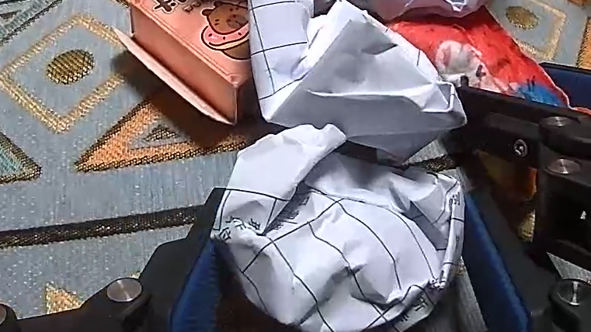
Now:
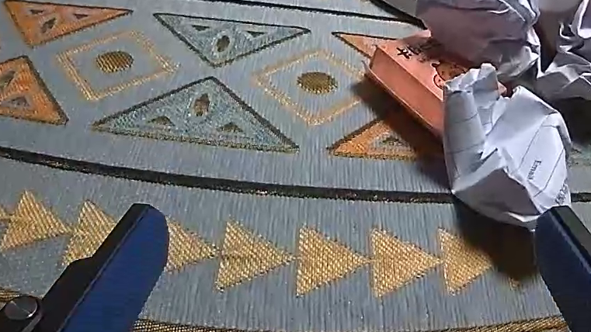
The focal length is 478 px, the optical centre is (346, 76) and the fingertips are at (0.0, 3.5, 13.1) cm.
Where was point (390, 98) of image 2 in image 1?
[150, 72]
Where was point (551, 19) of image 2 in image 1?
out of view
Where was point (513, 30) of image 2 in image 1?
out of view
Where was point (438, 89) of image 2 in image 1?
[205, 49]
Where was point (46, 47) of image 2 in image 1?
out of view
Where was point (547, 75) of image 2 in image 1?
out of view
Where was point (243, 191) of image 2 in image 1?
out of view
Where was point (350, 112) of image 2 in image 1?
[107, 101]
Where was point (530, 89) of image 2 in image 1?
[365, 13]
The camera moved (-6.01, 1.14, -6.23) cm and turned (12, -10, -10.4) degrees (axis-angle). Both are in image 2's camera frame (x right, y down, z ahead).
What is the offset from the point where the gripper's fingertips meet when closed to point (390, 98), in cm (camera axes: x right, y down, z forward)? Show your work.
In image 1: (150, 72)
Lens distortion: small
Corrected for the turn = (150, 72) rotated by (-12, 10, 10.4) degrees = (235, 144)
Disparity in x = 235 − 390 = -155 px
Pixels from centre = 235 − 346 = -111 px
Depth = (focal length × move right − pixels from centre × move ahead) / disparity = (478 × (-6.01) − (-111) × (-6.23)) / (-155) = (-2872.78 − 691.53) / (-155) = -3564.31 / (-155) = 23.0 cm
Right of the camera = (x − centre x) × depth / focal length = (390 − 346) × 23.0 / 478 = 2.1 cm
Down from the camera = (y − centre y) × depth / focal length = (98 − 76) × 23.0 / 478 = 1.1 cm
Offset = (right, down, depth) − fingertips = (2.1, 1.1, 23.0) − (0.0, 3.5, 13.1) = (2.1, -2.4, 9.9) cm
If I closed now, would that point be between the fingertips? no
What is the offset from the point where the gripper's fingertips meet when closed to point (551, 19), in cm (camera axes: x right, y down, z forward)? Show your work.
In image 1: out of view, so can't triangulate
Depth by eye ≈ 24.8 cm
Right of the camera ≈ 11.4 cm
Down from the camera ≈ -3.2 cm
Offset = (right, down, depth) − fingertips = (11.4, -3.2, 24.8) − (0.0, 3.5, 13.1) = (11.4, -6.7, 11.7) cm
If I closed now, would that point be between the fingertips? no
